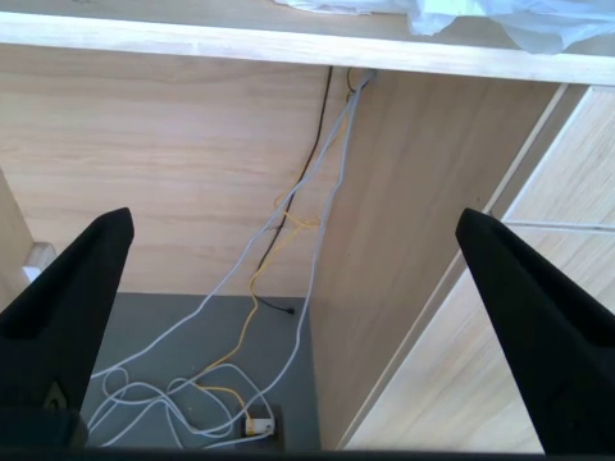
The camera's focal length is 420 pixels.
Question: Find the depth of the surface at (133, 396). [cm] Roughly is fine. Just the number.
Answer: 102

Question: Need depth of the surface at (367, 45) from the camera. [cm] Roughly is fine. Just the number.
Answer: 27

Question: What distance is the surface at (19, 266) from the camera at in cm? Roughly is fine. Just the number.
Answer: 95

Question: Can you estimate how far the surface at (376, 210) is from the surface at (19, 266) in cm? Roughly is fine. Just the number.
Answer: 82

